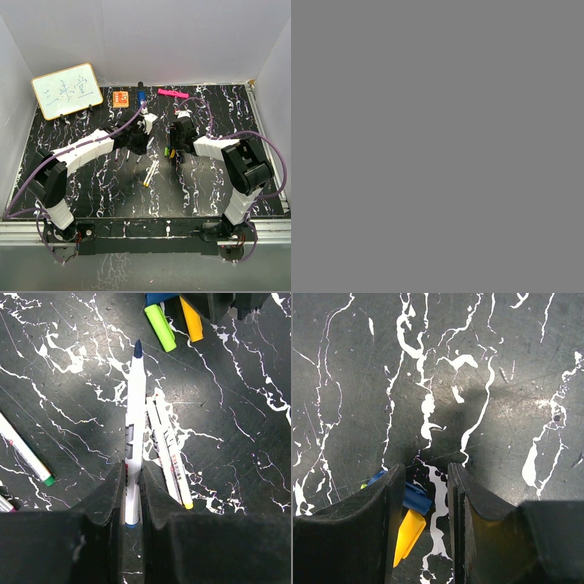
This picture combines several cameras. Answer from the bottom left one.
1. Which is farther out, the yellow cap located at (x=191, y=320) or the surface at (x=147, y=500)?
the yellow cap located at (x=191, y=320)
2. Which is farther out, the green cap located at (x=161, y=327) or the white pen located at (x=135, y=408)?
the green cap
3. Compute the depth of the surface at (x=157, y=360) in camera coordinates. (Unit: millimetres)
227 millimetres
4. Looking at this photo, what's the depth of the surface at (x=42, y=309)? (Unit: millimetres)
195 millimetres
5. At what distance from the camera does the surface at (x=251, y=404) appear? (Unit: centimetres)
25.9 centimetres
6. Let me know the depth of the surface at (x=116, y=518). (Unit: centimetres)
7.0 centimetres
